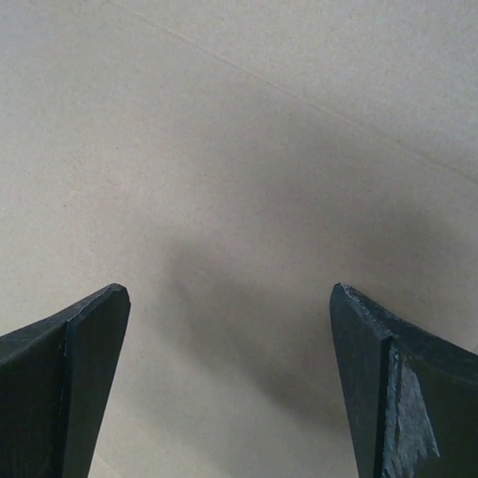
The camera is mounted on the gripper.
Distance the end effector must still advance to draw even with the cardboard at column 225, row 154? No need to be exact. It's 5 cm.
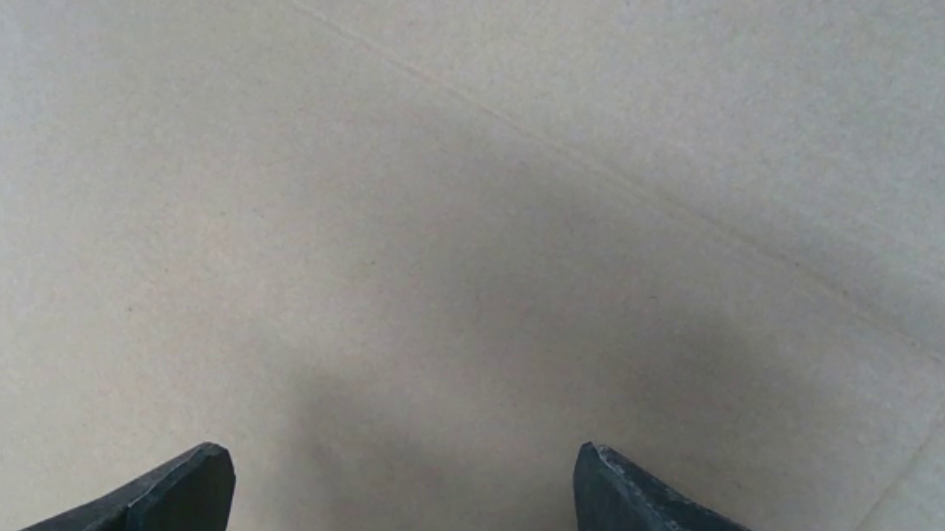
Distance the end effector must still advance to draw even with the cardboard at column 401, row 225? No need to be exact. It's 5 cm.
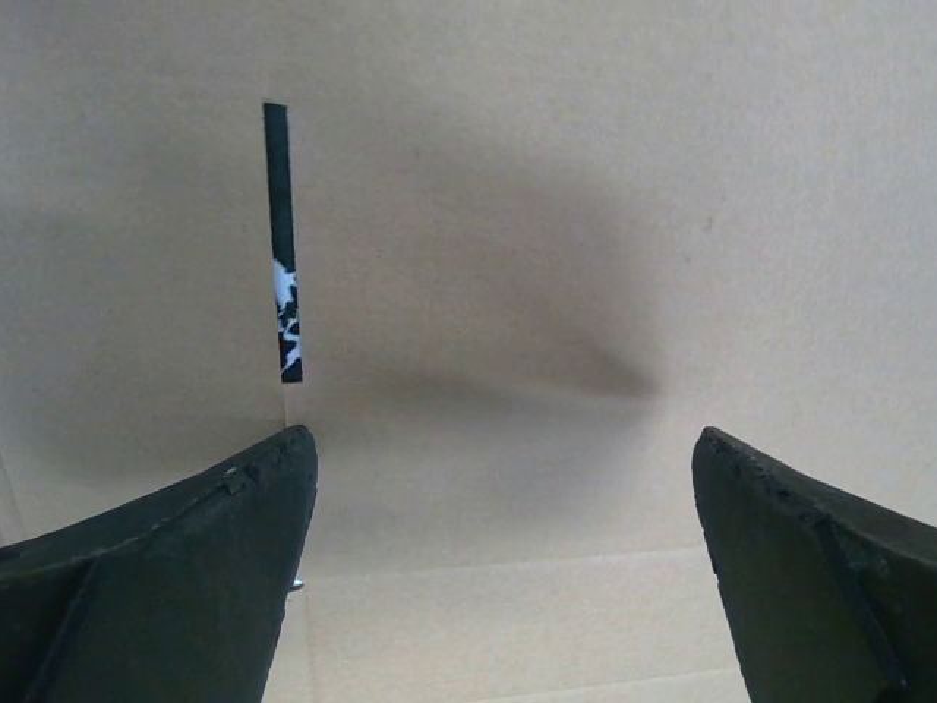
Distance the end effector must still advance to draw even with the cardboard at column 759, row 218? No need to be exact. It's 4 cm.
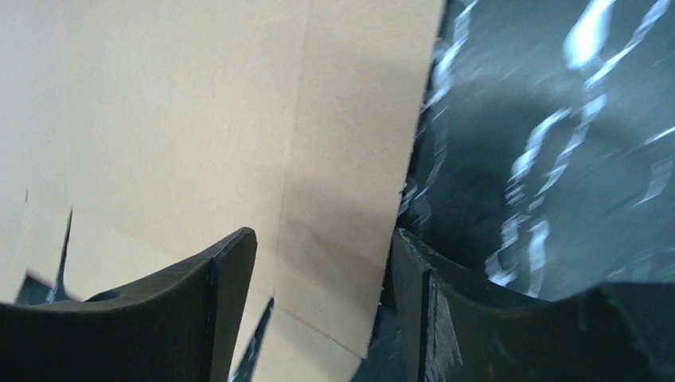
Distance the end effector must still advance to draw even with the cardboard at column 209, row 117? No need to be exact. It's 7 cm.
